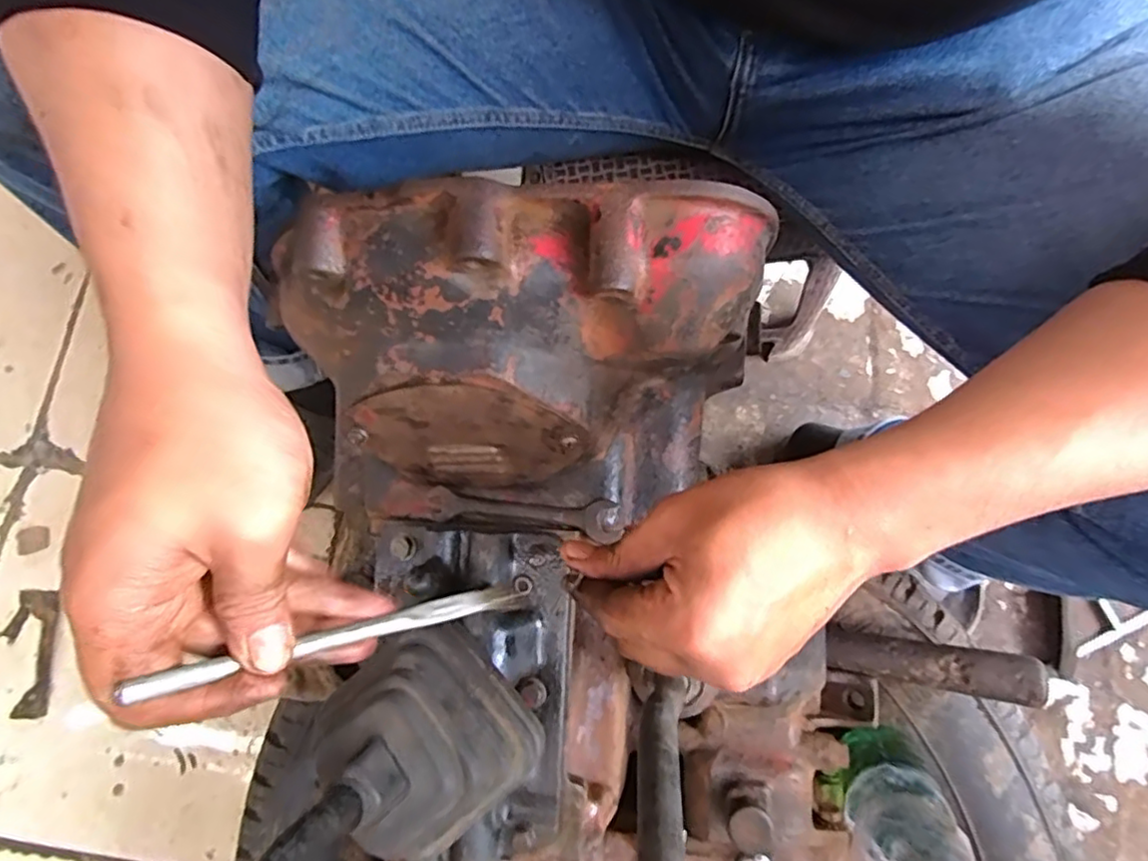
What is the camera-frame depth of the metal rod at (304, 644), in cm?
25.8
